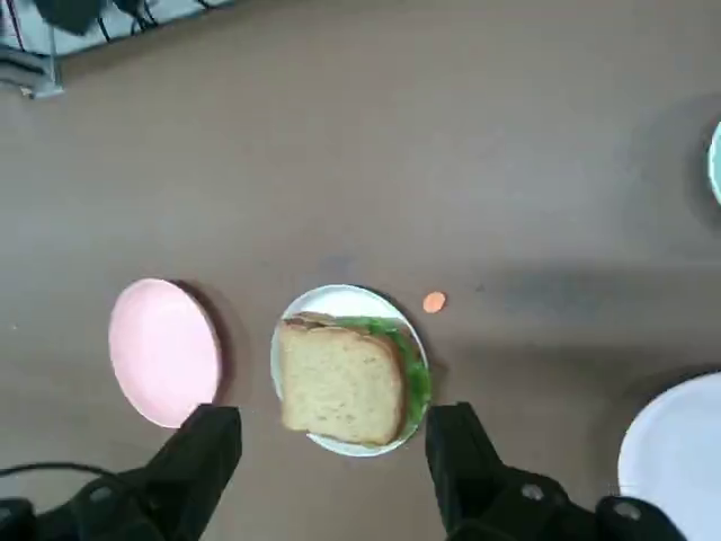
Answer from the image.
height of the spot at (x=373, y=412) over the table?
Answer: 0.069 m
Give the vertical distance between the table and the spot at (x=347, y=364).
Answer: 0.065 m
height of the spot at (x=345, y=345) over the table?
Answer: 0.062 m
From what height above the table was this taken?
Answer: 0.413 m
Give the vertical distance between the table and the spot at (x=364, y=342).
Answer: 0.064 m
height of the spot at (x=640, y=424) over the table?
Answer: 0.017 m
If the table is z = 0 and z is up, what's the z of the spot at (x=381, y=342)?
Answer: 0.061 m
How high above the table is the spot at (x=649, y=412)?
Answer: 0.017 m
